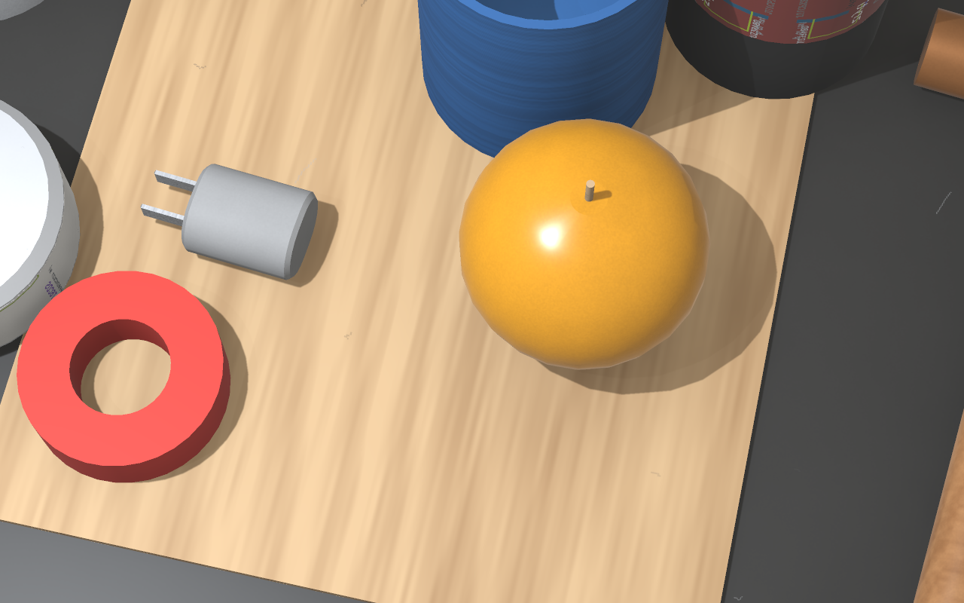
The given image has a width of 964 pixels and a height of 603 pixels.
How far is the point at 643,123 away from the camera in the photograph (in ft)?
2.250

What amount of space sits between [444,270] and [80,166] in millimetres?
129

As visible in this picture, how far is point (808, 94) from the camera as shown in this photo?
27.13 inches

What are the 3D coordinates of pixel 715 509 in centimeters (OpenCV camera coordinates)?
(7.4, 6.6, 63.8)

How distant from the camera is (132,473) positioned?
63.3cm

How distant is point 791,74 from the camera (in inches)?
26.47

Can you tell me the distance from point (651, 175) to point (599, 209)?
0.022 meters

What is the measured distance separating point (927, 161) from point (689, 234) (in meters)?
0.120

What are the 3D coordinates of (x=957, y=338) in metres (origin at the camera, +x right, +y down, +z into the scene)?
(0.156, 0.012, 0.661)

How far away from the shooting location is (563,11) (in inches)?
27.43

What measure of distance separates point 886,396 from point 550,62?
15.7 centimetres

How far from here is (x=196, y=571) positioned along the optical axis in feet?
2.081

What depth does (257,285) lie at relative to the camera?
666 mm

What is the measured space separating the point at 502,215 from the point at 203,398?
0.369 feet

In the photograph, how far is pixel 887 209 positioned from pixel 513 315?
5.84 inches

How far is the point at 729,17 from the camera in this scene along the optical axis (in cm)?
64.8

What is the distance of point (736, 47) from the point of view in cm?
66.3

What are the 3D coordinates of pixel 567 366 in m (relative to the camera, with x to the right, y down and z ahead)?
(0.027, 0.020, 0.626)
